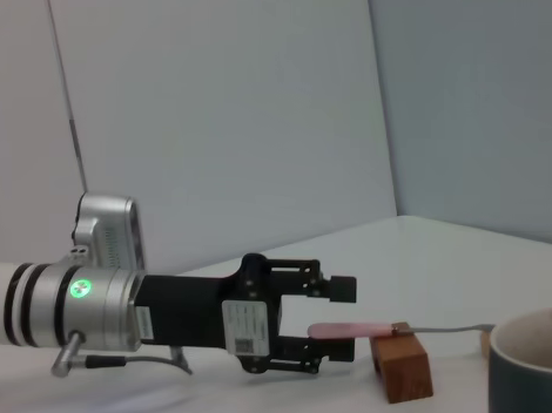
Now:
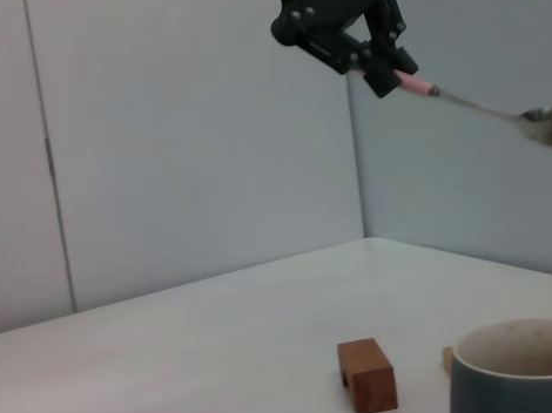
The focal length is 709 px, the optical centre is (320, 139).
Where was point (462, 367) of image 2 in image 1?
[500, 360]
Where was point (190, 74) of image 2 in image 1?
[216, 51]
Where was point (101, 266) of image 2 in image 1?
hidden
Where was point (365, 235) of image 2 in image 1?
[399, 212]
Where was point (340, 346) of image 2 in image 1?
[371, 331]
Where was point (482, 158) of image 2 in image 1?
[519, 132]
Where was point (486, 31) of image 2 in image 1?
out of view
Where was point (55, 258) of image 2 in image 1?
hidden
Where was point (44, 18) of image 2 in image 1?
out of view
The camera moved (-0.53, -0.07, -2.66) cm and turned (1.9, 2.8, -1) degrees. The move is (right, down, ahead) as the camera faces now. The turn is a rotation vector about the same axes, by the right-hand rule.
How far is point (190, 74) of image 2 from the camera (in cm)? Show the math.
Same point in image 1: (216, 51)
Lens distortion: small
Corrected for the turn = (216, 51) rotated by (-1.9, -2.8, 1) degrees = (182, 72)
Disparity in x = 182 − 190 = -8 px, too small to triangulate
Depth by eye ≈ 89.8 cm
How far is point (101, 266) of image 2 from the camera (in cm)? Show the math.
Same point in image 1: hidden, so can't triangulate
Depth by eye ≈ 84.8 cm
